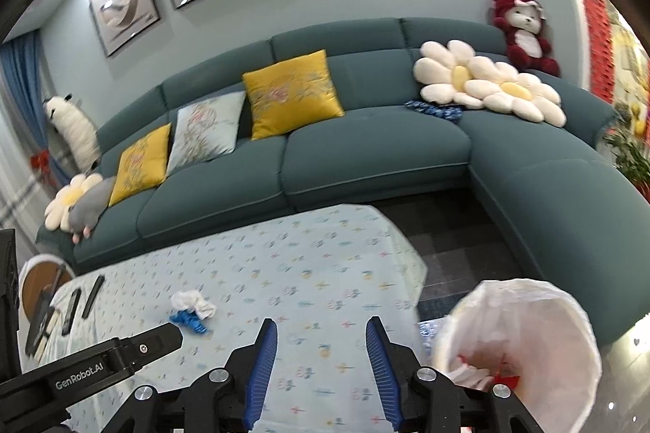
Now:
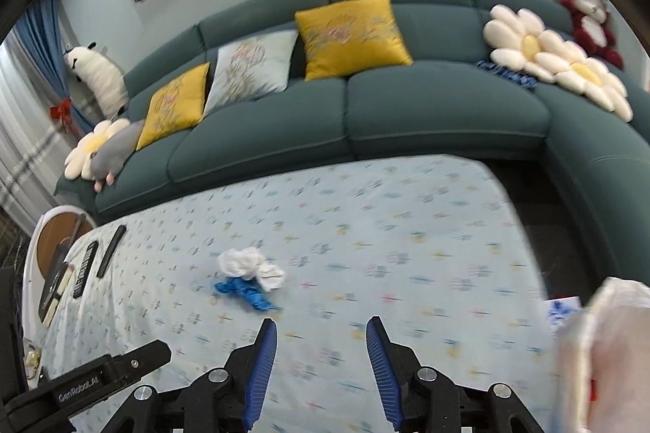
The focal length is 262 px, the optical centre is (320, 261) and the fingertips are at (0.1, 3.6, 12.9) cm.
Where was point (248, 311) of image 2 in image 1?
[192, 335]
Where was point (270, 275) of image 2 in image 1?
[205, 309]
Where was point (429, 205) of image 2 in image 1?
[321, 247]
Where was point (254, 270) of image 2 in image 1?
[193, 305]
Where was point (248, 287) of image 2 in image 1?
[191, 317]
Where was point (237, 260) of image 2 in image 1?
[182, 298]
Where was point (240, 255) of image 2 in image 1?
[184, 295]
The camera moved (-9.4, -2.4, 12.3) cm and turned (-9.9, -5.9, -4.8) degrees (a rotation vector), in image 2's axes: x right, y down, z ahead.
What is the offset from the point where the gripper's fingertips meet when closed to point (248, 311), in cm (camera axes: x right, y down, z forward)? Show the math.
In image 1: (192, 335)
Lens distortion: too large to triangulate
Depth by eye ≈ 30.7 cm
Right of the camera ≈ -8.8 cm
Down from the camera ≈ 6.1 cm
From the fingertips = (right, down, depth) - fingertips = (-8.8, 6.1, 30.7) - (0.1, 3.6, 12.9) = (-8.9, 2.5, 17.8) cm
Between the fingers? no
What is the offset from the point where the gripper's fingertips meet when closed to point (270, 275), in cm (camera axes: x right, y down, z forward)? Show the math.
In image 1: (205, 309)
Lens distortion: too large to triangulate
Depth by eye ≈ 30.8 cm
Right of the camera = (x - centre x) * depth / focal length = (270 - 320) * 30.8 / 262 = -5.9 cm
Down from the camera = (y - centre y) * depth / focal length = (275 - 261) * 30.8 / 262 = 1.6 cm
From the fingertips = (right, down, depth) - fingertips = (-5.9, 1.6, 30.8) - (0.1, 3.6, 12.9) = (-6.0, -2.0, 17.9) cm
Between the fingers? no
